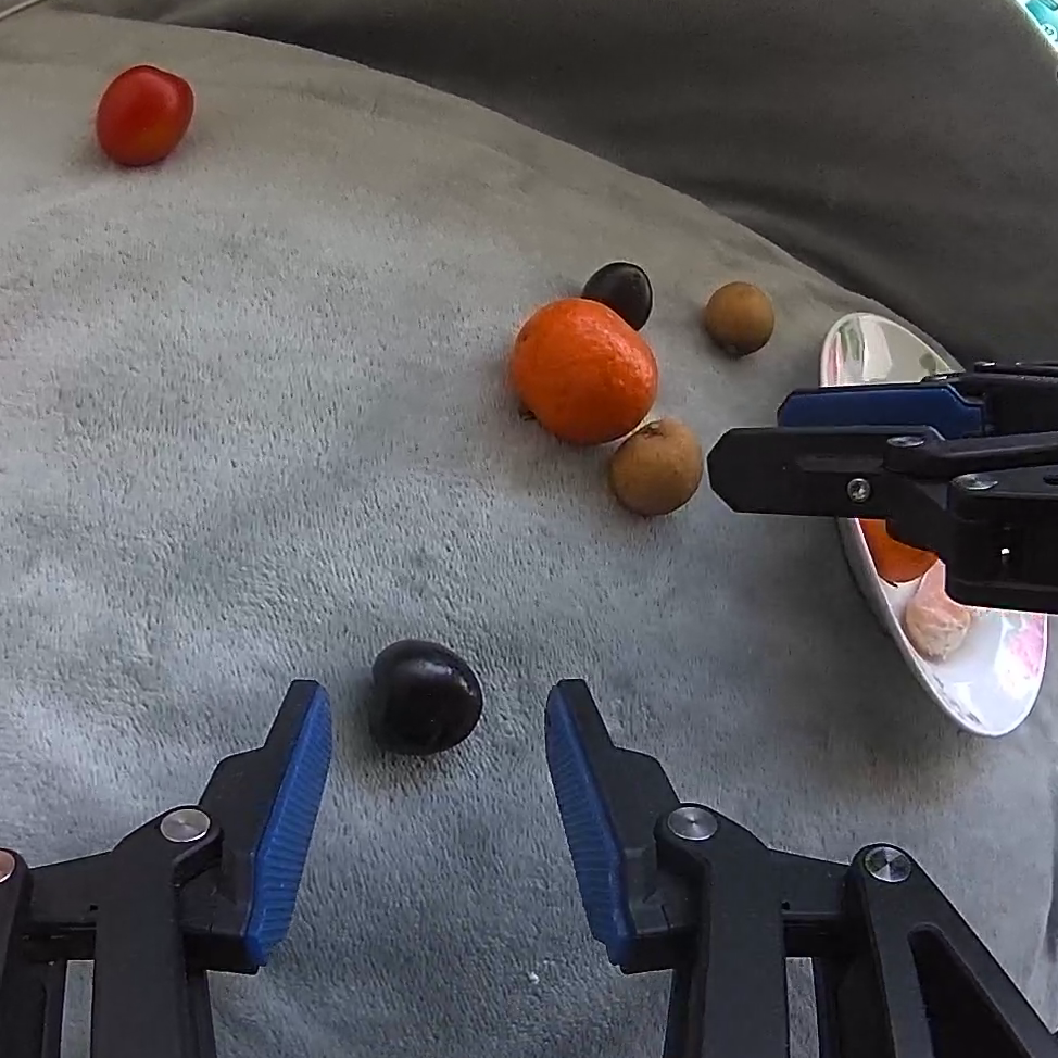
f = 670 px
<question>Tell me the width of the dark plum in the real world.</question>
<answer>2.3 centimetres</answer>
<question>In three-dimensional space, how far apart are the grey cushion at (72, 477) and the dark plum at (425, 696)?</question>
<answer>9.3 centimetres</answer>
<question>i need the depth for the dark plum</question>
<answer>13.0 centimetres</answer>
<question>I'd like the distance from the camera to the grey cushion.</question>
<answer>13.6 centimetres</answer>
